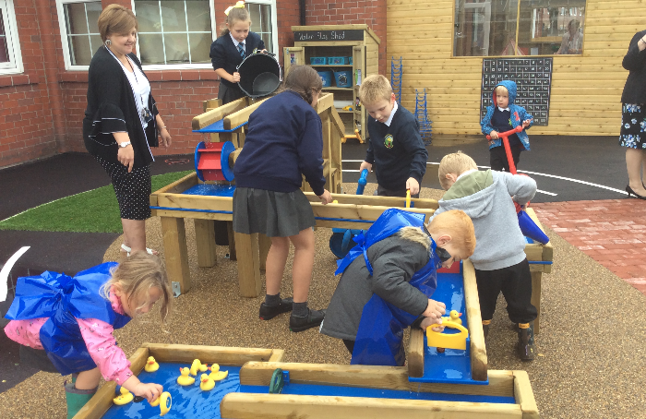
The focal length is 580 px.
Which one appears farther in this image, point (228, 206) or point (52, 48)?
point (52, 48)

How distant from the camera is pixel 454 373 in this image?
2.43 metres

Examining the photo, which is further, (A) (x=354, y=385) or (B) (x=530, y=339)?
(B) (x=530, y=339)

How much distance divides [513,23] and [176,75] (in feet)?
22.1

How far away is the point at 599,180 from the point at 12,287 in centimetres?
737

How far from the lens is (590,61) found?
1141cm

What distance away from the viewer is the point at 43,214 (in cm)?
681

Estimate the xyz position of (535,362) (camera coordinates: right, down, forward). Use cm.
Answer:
(128, 92, 348)

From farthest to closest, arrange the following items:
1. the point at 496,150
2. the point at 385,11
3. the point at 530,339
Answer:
the point at 385,11 > the point at 496,150 > the point at 530,339

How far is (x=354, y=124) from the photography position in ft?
38.2

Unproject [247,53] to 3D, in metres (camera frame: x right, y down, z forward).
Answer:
(-0.74, -1.54, 5.70)

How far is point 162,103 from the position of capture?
10148mm

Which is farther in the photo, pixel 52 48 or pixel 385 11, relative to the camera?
pixel 385 11

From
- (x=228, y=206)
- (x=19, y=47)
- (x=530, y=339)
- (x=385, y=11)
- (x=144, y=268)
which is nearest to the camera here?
(x=144, y=268)

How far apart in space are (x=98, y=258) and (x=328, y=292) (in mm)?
2293

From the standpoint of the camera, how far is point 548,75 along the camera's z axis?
11.6m

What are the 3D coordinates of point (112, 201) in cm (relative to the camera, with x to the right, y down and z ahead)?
(-269, -10, 737)

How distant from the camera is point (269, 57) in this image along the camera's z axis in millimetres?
5641

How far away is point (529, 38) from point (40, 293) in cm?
1129

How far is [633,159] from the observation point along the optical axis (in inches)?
279

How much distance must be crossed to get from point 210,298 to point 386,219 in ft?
7.29

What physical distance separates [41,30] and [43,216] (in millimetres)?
4868

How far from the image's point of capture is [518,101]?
11883 mm
